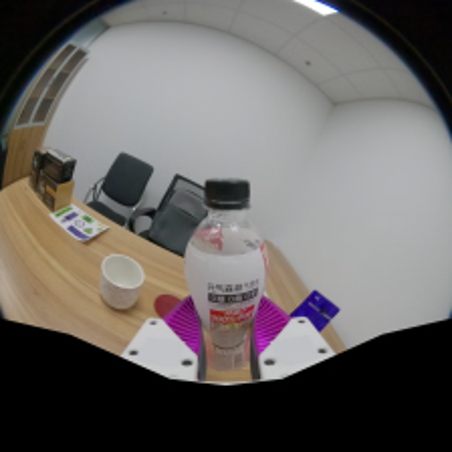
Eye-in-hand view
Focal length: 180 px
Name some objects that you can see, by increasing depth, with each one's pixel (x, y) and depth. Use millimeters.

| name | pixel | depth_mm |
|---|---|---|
| white cup | [122, 277] | 328 |
| red round coaster | [164, 303] | 376 |
| black office chair | [180, 210] | 1129 |
| black office chair | [126, 180] | 1226 |

